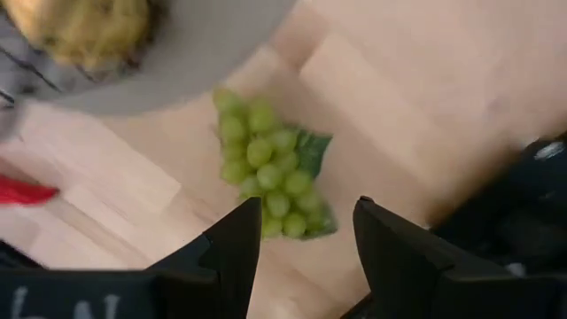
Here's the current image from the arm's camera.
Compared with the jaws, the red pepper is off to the left.
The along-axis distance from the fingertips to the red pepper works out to 144 mm.
